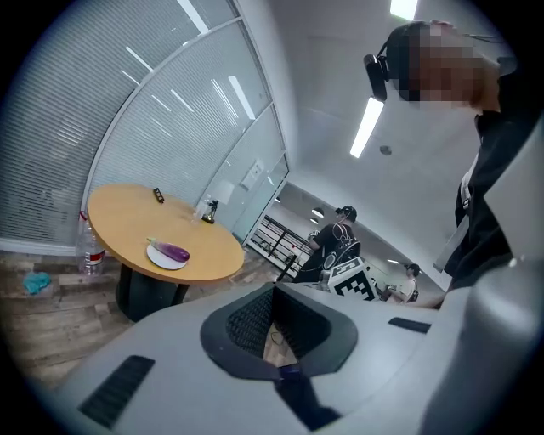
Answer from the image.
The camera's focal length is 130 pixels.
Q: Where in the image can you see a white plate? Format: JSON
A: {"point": [165, 263]}
